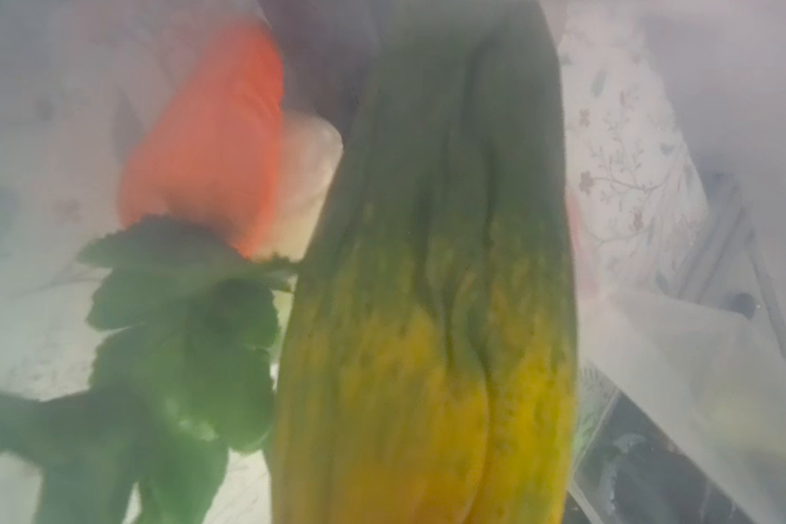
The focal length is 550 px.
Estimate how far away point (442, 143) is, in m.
0.084
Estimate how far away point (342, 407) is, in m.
0.071
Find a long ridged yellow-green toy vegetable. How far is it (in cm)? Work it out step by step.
Position in the image: (421, 348)
Opposite edges: (280, 357), (577, 373)
Size in pixels = sqrt((577 - 280)**2 + (373 - 357)**2) = 297 px
True size ~ 4.2 cm
Distance from the camera = focal length * true size / size in pixels = 550 * 4.2 / 297 = 7.8 cm
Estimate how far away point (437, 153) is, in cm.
8.4
